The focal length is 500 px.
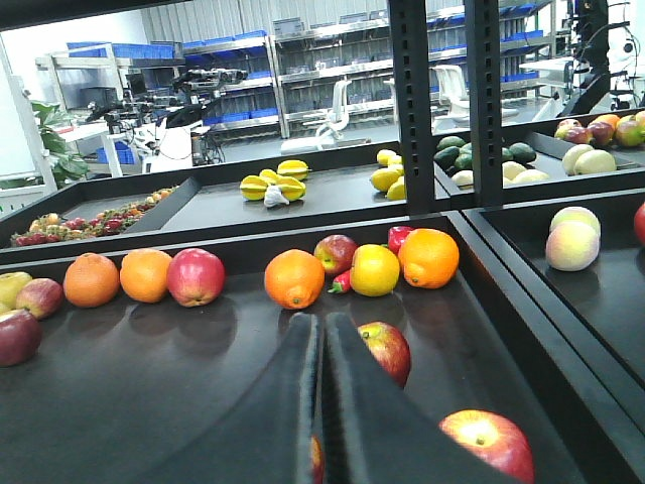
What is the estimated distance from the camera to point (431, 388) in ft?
1.819

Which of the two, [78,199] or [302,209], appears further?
[78,199]

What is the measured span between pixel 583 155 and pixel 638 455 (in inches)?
36.57

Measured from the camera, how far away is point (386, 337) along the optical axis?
528 millimetres

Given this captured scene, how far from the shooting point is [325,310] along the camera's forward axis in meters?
0.769

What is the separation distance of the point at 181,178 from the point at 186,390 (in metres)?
1.212

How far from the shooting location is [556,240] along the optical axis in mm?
754

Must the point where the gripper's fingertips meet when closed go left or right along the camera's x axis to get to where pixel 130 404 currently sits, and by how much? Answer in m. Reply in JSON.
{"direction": "left", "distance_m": 0.229}

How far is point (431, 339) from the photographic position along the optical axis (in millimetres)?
649

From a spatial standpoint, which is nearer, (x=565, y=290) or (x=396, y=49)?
(x=565, y=290)

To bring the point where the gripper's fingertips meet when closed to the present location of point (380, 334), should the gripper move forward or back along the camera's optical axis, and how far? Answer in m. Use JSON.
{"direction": "forward", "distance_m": 0.411}

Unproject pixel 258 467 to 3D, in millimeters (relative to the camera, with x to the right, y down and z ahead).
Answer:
(-7, 29, 60)

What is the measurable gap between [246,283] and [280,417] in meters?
0.851

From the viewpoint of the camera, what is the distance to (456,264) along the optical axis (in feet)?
2.502

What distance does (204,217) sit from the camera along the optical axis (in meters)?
1.361

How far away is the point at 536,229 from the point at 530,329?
423mm

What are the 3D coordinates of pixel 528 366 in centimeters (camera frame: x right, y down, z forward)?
(22.2, 14.8, 53.6)

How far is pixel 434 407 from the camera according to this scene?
1.724 feet

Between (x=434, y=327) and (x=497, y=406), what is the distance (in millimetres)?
173

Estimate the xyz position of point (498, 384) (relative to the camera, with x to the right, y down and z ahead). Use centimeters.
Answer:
(19.3, 17.0, 54.5)

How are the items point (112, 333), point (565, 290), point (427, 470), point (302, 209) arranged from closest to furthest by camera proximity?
point (427, 470), point (565, 290), point (112, 333), point (302, 209)

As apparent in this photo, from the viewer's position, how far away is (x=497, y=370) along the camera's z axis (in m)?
0.568

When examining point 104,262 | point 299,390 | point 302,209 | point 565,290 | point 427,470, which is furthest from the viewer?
point 302,209

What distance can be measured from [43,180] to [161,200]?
0.557 meters

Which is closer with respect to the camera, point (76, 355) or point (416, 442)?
point (416, 442)

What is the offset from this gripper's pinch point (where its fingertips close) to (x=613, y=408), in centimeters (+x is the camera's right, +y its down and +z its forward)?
(23.1, 11.3, 27.6)

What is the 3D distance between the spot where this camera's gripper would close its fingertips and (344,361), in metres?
0.029
